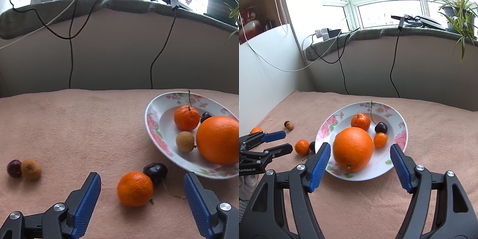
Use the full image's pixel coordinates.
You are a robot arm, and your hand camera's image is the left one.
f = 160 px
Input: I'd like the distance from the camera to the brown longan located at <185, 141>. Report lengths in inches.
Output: The camera is 8 in from the brown longan located at <185, 141>.
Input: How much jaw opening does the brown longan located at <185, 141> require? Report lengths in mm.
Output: Approximately 25 mm.
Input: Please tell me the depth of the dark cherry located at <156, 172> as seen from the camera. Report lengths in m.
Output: The camera is 0.18 m from the dark cherry located at <156, 172>.
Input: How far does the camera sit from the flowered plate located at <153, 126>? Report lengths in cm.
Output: 22 cm.
